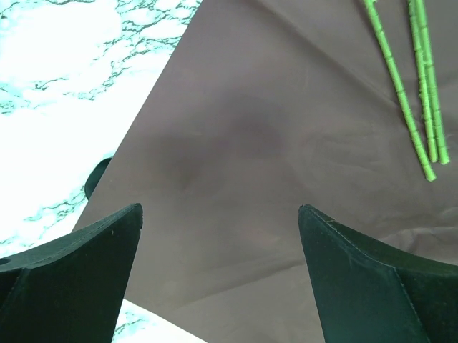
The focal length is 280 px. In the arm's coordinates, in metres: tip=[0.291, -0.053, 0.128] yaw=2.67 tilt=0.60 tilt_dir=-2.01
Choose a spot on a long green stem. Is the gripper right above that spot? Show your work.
Long green stem: at (373, 17)
Going straight down, the gripper lands at: (226, 163)
Offset right in the picture ~ 0.114 m
Offset up in the picture ~ 0.118 m
Picture right, in the arm's axes = (cos(yaw), sin(yaw)) = (cos(2.67), sin(2.67)) = (-0.891, 0.454)
Picture up, in the arm's axes = (-sin(yaw), cos(yaw)) = (-0.454, -0.891)
Move = offset right * picture right + offset up * picture up = 0.114 * (-0.891, 0.454) + 0.118 * (-0.454, -0.891) = (-0.155, -0.053) m
Target = tip + move = (0.291, -0.053) + (-0.155, -0.053) = (0.136, -0.106) m
Length of the move = sqrt((-0.155)**2 + (-0.053)**2) = 0.164 m
Lined up (within 0.02 m)? 0.164 >= 0.02, so no
